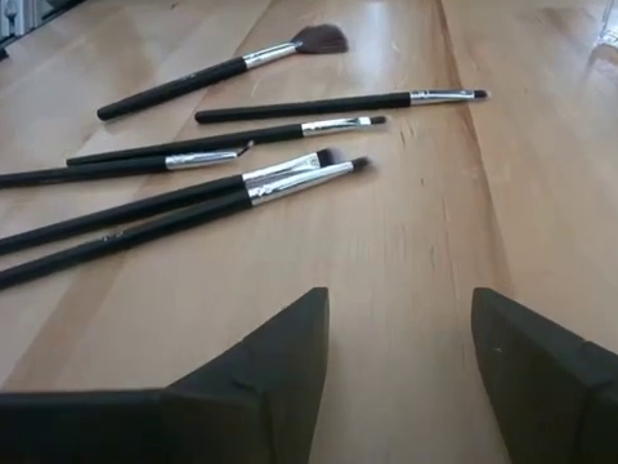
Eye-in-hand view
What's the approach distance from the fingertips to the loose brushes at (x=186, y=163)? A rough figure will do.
0.08 meters
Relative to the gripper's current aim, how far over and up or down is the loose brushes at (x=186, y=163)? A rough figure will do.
0.09 meters left / 0.02 meters up
